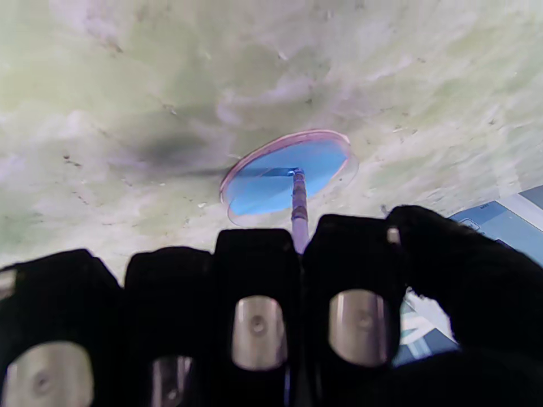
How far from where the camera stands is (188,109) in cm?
12.0

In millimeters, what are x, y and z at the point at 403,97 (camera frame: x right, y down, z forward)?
(70, -57, 172)

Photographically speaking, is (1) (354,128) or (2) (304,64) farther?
(1) (354,128)

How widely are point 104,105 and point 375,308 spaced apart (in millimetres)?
105

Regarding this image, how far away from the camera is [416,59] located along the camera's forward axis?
0.483 ft

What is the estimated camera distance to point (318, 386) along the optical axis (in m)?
0.071

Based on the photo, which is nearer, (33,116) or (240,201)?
(33,116)

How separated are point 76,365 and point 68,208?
10.3 centimetres

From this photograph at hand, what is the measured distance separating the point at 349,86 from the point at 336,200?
0.482ft

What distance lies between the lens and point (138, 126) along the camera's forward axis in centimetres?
11.7

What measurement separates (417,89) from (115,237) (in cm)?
19.5

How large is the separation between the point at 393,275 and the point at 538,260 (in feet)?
2.384

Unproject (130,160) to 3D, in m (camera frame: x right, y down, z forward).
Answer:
(-0.062, -0.019, 0.132)

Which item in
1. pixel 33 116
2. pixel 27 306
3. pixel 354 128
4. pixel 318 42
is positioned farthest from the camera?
pixel 354 128

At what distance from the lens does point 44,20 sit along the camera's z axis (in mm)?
74

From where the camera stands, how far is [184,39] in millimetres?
94

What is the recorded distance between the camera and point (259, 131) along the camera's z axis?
151 millimetres

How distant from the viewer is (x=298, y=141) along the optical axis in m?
0.167

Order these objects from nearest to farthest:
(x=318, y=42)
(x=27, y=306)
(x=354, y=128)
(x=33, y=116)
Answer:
(x=27, y=306), (x=33, y=116), (x=318, y=42), (x=354, y=128)

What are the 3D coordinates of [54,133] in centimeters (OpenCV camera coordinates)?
(-7.8, -2.5, 10.4)

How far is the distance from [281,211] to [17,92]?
19.0 cm

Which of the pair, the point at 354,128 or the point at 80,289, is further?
the point at 354,128

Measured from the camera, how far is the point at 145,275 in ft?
0.270
